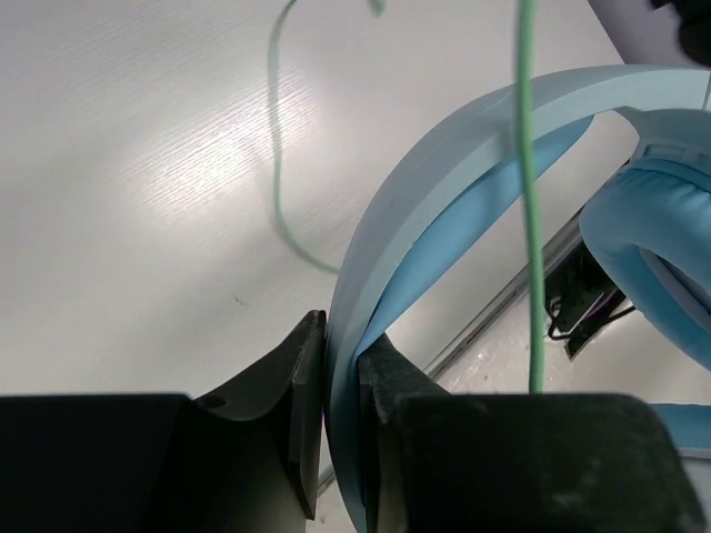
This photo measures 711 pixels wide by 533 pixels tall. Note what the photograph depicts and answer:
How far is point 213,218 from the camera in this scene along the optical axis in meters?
0.42

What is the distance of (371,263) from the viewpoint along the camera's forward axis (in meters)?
0.11

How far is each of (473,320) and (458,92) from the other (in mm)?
285

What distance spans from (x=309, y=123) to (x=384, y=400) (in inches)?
17.22

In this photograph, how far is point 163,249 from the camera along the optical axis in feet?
1.32

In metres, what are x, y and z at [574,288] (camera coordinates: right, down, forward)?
(0.287, 0.020, 0.573)

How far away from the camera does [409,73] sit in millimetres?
521

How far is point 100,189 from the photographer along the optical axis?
389 mm

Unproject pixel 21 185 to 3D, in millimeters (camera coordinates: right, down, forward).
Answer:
(-288, -74, 367)

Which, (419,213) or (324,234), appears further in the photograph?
(324,234)

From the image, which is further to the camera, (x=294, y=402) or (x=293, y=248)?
(x=293, y=248)

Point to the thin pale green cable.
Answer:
(528, 189)

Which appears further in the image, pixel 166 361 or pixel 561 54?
pixel 561 54

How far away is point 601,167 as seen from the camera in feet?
2.06

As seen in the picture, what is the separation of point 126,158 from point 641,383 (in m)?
0.70

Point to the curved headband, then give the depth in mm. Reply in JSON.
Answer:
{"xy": [444, 189], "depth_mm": 103}

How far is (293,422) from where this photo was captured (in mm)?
81

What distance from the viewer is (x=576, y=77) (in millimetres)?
109

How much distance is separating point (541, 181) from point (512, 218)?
0.07 metres
